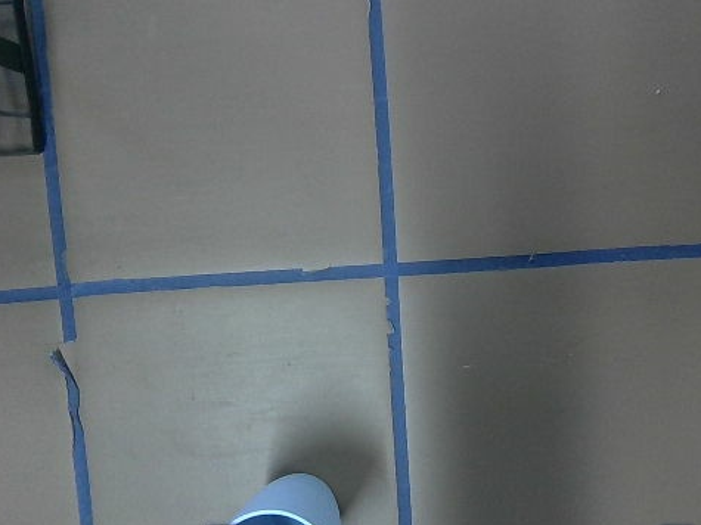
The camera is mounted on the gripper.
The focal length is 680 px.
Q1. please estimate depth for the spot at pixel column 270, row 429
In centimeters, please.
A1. 50.3 centimeters

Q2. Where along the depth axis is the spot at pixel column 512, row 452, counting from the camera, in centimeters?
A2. 48.7 centimeters

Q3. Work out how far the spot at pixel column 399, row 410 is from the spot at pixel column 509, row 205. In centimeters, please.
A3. 16.8 centimeters

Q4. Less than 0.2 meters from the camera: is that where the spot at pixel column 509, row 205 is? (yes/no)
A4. no

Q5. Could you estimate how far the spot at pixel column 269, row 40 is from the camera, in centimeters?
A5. 49.1 centimeters

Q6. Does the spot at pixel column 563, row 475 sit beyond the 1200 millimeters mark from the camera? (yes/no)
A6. no

